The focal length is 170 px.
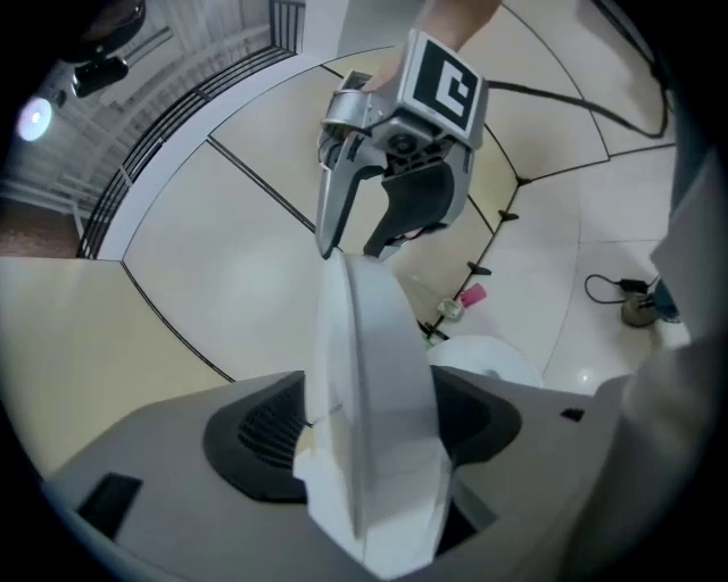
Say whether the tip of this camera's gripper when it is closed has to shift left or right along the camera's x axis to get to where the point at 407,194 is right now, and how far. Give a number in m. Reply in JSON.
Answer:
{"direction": "right", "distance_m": 0.036}

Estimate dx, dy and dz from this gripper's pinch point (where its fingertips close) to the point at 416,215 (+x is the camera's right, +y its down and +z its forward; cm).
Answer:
(4.3, -12.6, 5.6)

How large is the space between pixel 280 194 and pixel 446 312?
109.5 centimetres

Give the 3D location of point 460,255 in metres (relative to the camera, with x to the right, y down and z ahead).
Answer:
(0.608, -0.202, 1.041)

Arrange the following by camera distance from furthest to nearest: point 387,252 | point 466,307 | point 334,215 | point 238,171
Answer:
point 466,307, point 238,171, point 387,252, point 334,215

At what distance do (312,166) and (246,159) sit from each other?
349 mm

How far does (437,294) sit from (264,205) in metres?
1.063

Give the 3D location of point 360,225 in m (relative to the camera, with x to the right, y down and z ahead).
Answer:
(-0.036, -0.305, 0.842)

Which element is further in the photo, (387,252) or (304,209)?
(304,209)

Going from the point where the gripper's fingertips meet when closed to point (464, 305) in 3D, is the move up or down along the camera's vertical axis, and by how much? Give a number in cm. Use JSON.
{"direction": "down", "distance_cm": 6.7}

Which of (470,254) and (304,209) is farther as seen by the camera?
(470,254)

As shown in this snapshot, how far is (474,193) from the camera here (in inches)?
41.14

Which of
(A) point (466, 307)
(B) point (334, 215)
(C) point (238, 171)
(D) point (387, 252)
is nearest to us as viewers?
(B) point (334, 215)

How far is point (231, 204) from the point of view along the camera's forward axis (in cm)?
65.5

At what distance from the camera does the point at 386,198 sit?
33.99 inches

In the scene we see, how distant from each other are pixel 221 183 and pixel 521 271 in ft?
5.483

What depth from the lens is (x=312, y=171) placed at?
747 millimetres

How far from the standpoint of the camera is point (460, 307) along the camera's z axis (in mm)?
939

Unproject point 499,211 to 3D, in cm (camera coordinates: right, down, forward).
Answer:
(108.1, -60.4, 113.5)

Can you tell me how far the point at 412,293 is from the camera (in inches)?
37.83

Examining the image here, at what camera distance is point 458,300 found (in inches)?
41.11

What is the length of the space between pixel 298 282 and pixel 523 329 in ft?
3.520

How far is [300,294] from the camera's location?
791 mm

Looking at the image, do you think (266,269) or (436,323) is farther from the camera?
(436,323)

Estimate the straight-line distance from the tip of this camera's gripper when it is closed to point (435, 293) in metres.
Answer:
0.986

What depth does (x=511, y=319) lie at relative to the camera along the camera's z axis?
2.274 feet

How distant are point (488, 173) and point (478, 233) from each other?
58.1 cm
